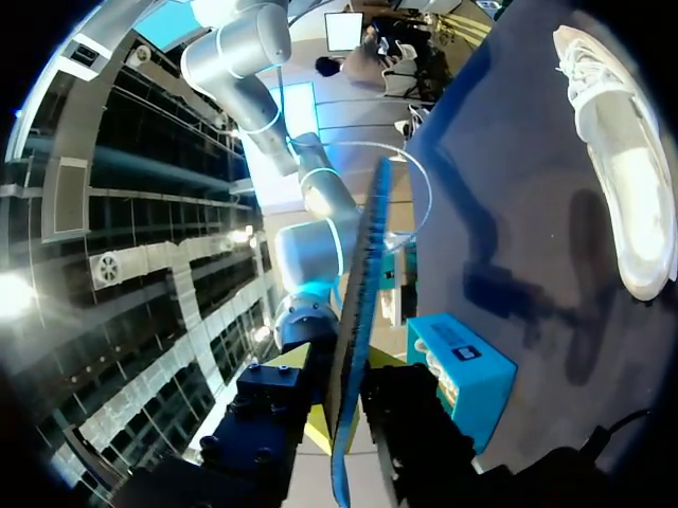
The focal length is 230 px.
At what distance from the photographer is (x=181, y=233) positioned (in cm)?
423.6

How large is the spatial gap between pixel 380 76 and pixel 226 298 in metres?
5.895

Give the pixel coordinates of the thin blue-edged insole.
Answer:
(360, 319)

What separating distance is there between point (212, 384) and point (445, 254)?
5833 mm

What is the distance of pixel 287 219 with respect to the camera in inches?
89.36

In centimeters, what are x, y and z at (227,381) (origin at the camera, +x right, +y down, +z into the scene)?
(-294.4, 328.5, 483.8)

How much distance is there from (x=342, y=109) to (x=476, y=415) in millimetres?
2139

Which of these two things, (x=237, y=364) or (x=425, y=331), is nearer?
(x=425, y=331)

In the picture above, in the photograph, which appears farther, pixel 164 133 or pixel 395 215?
pixel 164 133

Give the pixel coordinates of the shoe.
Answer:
(625, 159)

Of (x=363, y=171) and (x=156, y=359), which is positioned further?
(x=156, y=359)

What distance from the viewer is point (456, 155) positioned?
482mm

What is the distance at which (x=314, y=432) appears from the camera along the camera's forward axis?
11.0 centimetres

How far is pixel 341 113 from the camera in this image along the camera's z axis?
5.545 feet

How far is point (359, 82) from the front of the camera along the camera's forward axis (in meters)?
1.470

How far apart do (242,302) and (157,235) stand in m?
3.178

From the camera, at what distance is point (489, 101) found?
278mm

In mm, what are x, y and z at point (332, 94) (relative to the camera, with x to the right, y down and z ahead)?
(-43, -1443, 1580)

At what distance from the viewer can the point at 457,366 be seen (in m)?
0.356
